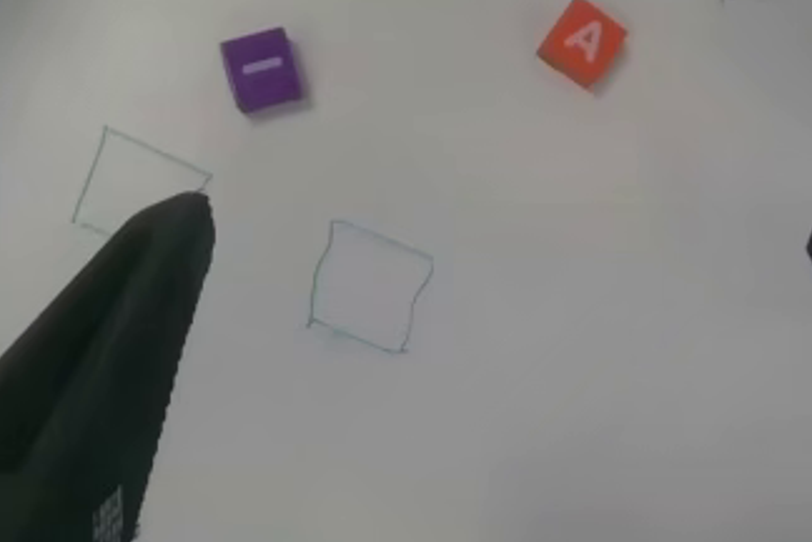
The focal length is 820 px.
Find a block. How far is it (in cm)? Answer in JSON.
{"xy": [585, 41], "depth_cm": 37.4}
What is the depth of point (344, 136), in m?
0.378
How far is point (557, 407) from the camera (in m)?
0.381
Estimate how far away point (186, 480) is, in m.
0.365
